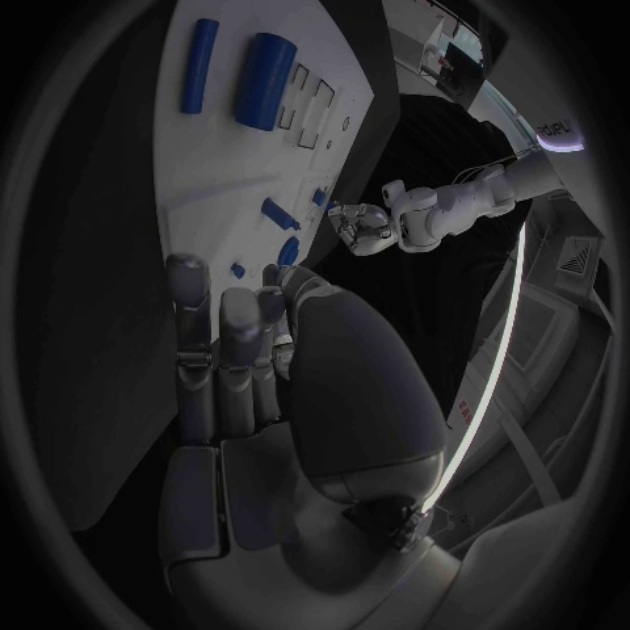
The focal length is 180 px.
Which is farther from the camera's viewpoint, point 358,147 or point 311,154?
point 358,147

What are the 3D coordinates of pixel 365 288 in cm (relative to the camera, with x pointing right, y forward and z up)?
(29.4, 91.1, 11.4)

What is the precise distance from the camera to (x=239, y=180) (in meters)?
0.146

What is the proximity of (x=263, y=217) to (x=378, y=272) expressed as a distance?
0.812 metres

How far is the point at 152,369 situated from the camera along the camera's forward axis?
0.174 m

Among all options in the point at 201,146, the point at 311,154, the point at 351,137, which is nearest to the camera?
the point at 201,146

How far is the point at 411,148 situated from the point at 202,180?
4.500 feet

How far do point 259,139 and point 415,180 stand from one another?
1202mm

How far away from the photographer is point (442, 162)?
2.903 ft

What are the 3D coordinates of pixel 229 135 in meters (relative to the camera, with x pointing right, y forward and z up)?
(-0.066, 0.106, 0.116)

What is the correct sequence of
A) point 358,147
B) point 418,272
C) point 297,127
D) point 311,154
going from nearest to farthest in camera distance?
point 297,127 < point 311,154 < point 358,147 < point 418,272

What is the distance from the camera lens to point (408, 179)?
89.9 cm

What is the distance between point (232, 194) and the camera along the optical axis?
0.450 feet

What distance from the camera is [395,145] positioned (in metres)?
0.884

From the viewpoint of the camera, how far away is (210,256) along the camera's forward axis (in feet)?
0.517

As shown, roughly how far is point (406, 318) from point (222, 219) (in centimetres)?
98.2

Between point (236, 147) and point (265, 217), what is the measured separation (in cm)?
8.4

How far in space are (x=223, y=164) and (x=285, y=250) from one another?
0.207 metres

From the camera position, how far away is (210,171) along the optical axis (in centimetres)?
11.4

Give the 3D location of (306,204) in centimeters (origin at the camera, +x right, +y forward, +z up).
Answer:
(-0.6, 28.7, 15.5)

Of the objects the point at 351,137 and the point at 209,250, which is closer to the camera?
the point at 209,250

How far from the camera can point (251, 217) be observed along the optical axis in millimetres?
178

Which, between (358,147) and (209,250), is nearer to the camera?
(209,250)
